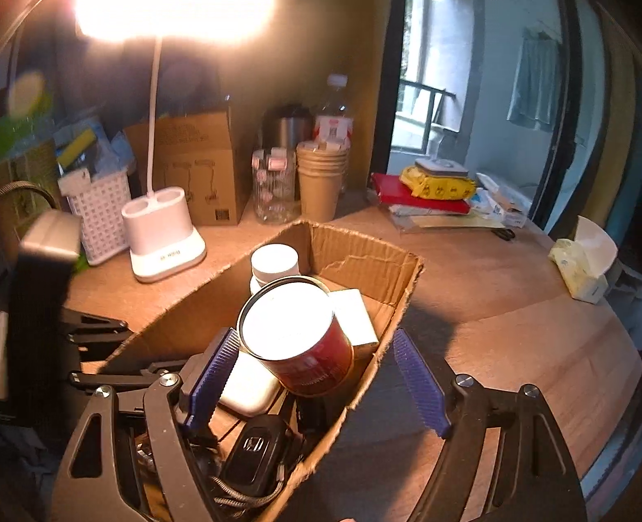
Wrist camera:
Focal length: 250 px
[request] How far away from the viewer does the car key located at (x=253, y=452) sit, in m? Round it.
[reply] Depth: 0.11m.
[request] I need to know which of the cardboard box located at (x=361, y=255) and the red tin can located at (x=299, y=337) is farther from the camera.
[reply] The farther one is the cardboard box.
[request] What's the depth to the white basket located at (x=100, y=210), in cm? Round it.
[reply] Close to 24cm.
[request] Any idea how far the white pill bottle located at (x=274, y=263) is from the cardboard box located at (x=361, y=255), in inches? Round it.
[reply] It comes to 4in.
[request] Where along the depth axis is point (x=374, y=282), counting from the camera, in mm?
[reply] Point (x=374, y=282) sits about 247mm away.
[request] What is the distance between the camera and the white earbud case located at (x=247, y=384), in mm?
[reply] Looks like 155mm.
